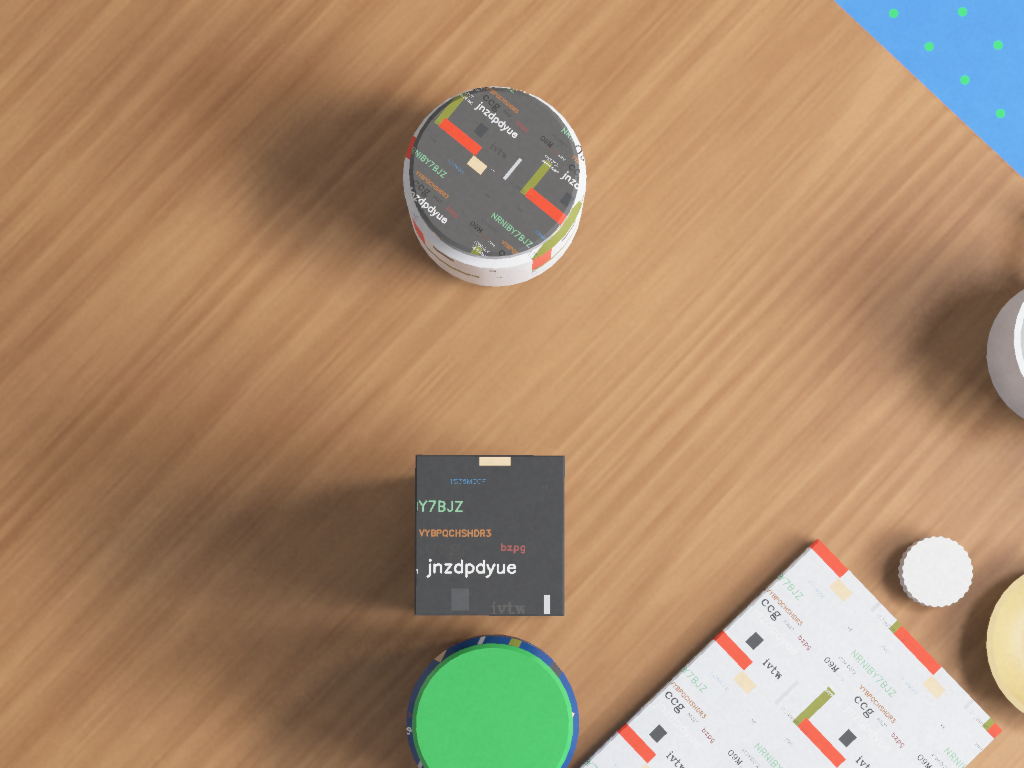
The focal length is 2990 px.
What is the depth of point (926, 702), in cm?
146.4
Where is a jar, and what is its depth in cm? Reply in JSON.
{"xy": [494, 185], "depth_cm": 138.6}
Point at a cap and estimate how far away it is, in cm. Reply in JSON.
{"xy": [935, 571], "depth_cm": 146.4}
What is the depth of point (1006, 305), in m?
1.478
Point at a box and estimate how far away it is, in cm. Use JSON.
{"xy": [489, 535], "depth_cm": 128.5}
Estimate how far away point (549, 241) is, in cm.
140.2
